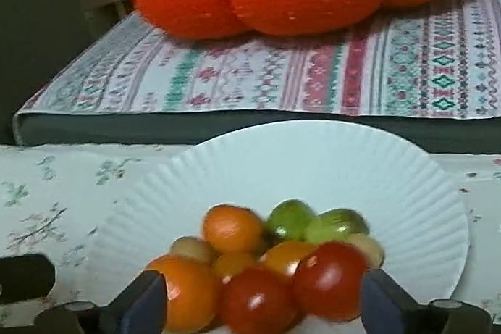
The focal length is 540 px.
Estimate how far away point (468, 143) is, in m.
0.372
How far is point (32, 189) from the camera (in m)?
0.428
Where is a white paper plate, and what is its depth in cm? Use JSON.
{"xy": [329, 164], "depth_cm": 35.2}
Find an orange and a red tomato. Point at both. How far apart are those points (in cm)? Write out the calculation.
Orange: at (192, 285), depth ≈ 25.8 cm
Red tomato: at (325, 285), depth ≈ 24.2 cm
Difference in the image plane ≈ 6.3 cm
Depth difference = 25.8 - 24.2 = 1.6 cm
Distance = √(difference in the image plane² + depth difference²) = √(6.3² + 1.6²) = 6.5 cm
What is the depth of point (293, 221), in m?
0.316
